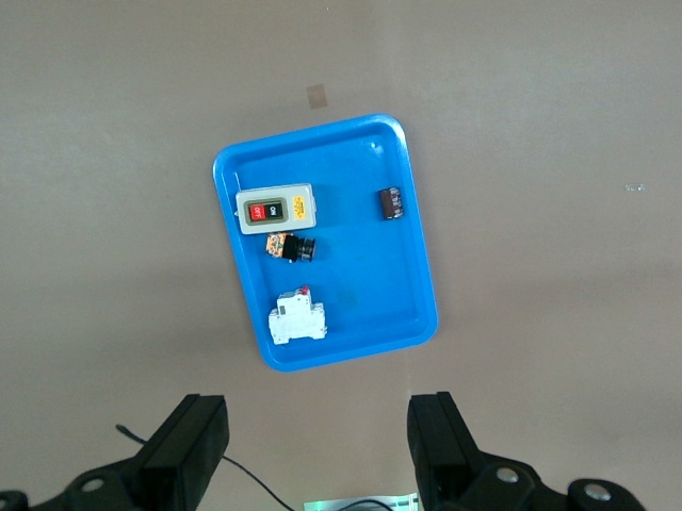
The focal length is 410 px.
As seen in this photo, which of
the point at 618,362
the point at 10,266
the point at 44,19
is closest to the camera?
the point at 44,19

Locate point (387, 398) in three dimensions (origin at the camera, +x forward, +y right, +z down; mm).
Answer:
(655, 68, 220)

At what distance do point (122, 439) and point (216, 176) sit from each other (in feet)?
1.489

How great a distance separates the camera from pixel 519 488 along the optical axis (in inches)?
4.76

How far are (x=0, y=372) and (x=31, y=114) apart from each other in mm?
393

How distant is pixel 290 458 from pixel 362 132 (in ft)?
1.715

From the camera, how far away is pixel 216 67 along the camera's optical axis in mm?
557

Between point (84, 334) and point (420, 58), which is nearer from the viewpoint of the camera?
point (420, 58)

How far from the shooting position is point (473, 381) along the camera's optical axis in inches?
25.70

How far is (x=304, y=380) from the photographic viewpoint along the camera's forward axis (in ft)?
2.119

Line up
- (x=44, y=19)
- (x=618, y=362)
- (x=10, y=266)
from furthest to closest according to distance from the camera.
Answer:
(x=618, y=362)
(x=10, y=266)
(x=44, y=19)

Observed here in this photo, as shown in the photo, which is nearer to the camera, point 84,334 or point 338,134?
point 338,134

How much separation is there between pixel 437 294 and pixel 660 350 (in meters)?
0.373

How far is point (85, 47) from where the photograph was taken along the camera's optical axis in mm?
549

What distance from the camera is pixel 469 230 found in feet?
1.991

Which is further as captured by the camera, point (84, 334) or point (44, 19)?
point (84, 334)

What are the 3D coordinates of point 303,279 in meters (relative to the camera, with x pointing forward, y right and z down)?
(0.614, -0.061, 0.029)

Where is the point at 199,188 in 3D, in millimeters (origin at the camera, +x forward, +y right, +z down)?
(587, -206, -101)

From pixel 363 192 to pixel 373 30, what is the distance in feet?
0.710

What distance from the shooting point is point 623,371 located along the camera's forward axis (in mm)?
655

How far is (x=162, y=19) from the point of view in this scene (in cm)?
54.4

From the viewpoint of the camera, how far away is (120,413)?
2.134ft

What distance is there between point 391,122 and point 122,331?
50.2cm
